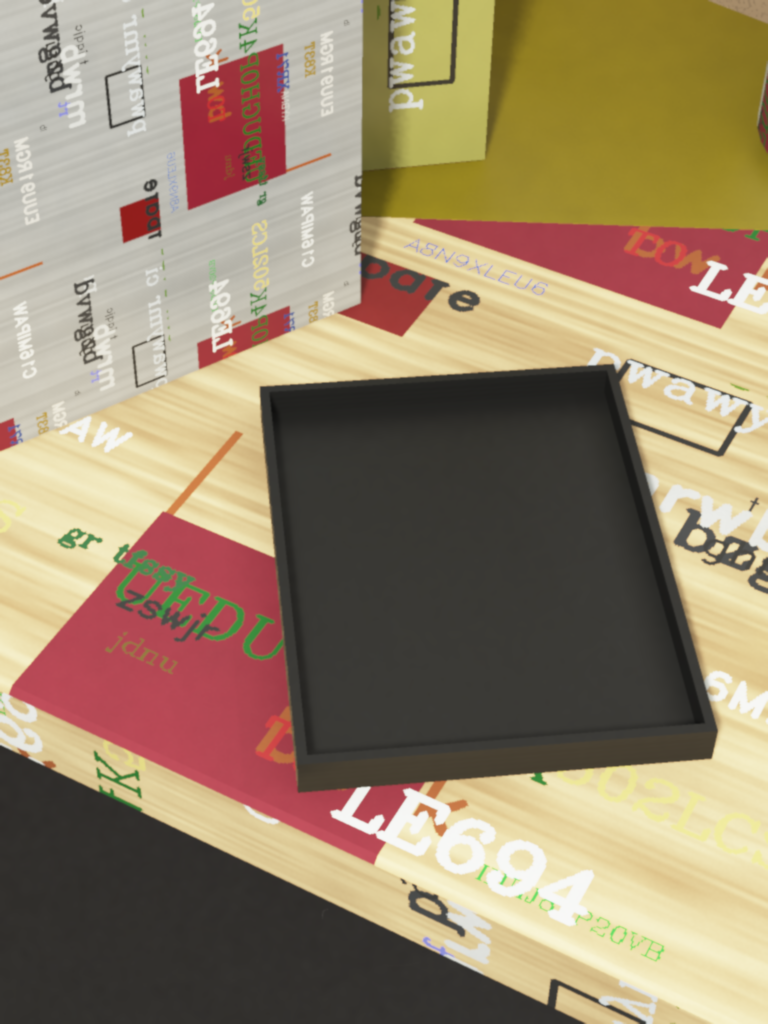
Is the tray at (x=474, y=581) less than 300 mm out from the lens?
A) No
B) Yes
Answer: A
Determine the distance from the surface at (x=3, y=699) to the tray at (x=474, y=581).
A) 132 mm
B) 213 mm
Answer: A
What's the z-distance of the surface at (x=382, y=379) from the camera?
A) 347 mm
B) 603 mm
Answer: B
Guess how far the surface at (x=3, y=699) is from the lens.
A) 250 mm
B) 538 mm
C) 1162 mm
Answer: B
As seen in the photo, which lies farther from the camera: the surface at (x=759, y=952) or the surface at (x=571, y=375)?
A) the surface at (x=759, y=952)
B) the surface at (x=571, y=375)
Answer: B
